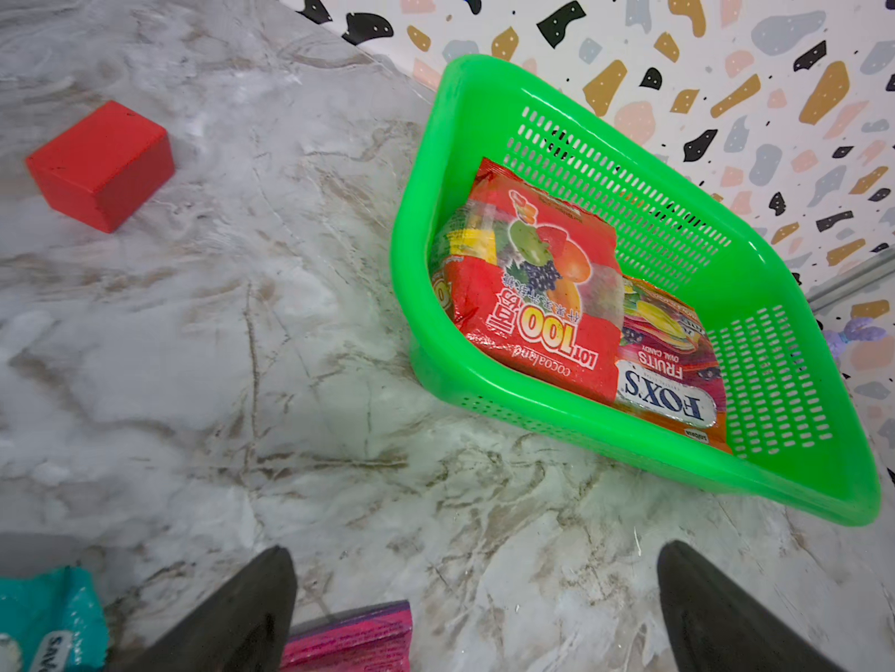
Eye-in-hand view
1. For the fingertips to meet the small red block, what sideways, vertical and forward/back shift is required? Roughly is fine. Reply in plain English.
18 centimeters to the left, 8 centimeters up and 14 centimeters forward to reach the small red block.
